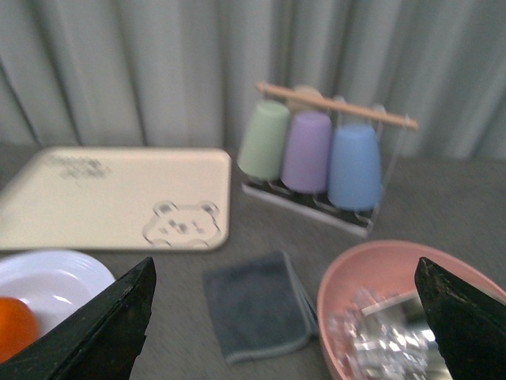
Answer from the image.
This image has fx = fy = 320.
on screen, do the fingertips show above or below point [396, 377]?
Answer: above
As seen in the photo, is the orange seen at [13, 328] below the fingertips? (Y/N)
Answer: Y
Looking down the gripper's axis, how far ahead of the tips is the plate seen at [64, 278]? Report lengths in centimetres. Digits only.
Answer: 21.2
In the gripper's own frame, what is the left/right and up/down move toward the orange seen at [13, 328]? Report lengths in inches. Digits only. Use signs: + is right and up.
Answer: (-9.7, -8.0)
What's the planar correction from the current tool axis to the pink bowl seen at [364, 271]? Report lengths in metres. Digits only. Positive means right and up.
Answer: (0.120, -0.190)
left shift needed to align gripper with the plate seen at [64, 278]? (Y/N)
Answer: Y
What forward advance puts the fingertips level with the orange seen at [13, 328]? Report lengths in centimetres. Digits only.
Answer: 12.6
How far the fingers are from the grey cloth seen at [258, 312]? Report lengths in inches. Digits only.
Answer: 12.0
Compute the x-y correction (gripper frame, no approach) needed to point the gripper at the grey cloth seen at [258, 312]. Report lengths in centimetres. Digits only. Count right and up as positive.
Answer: (-0.3, -24.5)
